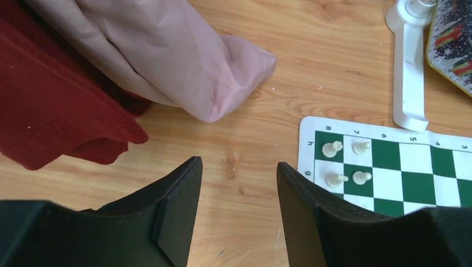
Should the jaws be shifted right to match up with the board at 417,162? Yes.
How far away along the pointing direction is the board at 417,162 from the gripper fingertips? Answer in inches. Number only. 3.5
